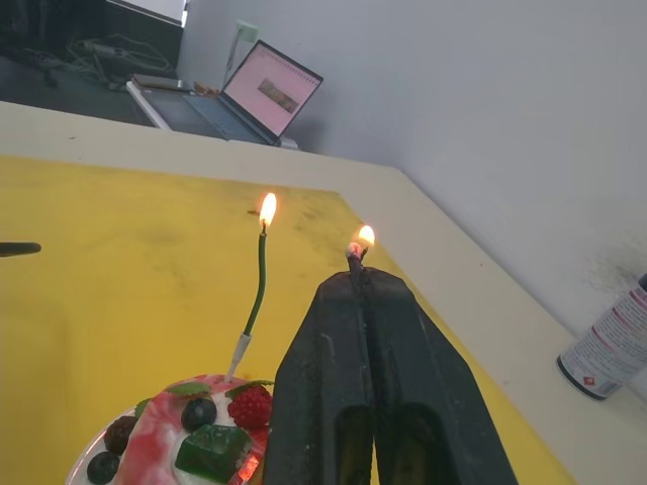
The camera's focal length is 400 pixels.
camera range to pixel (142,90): 114 centimeters
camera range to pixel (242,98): 126 centimeters
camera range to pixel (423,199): 77 centimeters
